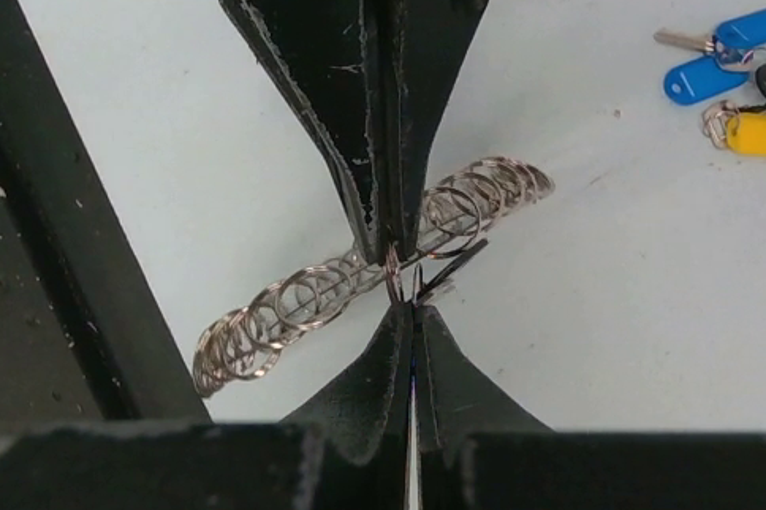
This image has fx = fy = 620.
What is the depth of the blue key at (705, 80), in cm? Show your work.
True size ≈ 2.1 cm
Opposite edges: (699, 59), (711, 97)
Apparent size = sqrt((711 - 699)^2 + (97 - 59)^2) = 40 px
Depth = focal length * true size / apparent size = 620 * 2.1 / 40 = 32.5 cm
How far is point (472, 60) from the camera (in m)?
0.311
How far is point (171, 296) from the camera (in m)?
0.291
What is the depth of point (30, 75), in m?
0.295
